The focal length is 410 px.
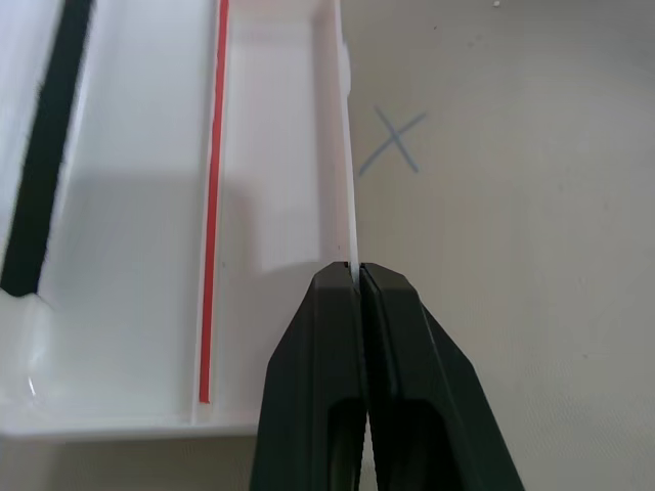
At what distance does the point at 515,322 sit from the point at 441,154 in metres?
0.060

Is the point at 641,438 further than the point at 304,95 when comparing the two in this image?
No

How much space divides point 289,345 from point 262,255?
0.182 ft

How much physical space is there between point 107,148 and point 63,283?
44 millimetres

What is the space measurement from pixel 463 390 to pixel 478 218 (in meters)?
0.078

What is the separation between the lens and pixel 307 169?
13.5 centimetres

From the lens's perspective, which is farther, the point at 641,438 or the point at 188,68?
the point at 188,68

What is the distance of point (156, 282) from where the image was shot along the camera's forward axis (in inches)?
4.51

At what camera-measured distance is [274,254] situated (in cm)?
12.1

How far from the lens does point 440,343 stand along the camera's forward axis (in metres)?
0.068

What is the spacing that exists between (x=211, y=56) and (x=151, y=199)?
61 mm

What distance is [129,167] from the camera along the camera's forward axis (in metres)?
0.125

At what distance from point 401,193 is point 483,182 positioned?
0.096 feet

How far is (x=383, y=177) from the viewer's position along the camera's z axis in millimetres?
132

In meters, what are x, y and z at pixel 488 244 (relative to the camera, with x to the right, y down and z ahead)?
(0.051, 0.000, 0.125)

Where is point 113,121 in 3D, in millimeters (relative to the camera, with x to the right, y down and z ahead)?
(-70, -40, 130)

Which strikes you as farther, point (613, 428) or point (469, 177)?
point (469, 177)

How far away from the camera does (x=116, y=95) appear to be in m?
0.133

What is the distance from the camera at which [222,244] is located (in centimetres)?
12.1

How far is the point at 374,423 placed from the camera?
6.9cm

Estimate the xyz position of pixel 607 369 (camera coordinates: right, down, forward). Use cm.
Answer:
(8.0, 3.6, 11.1)
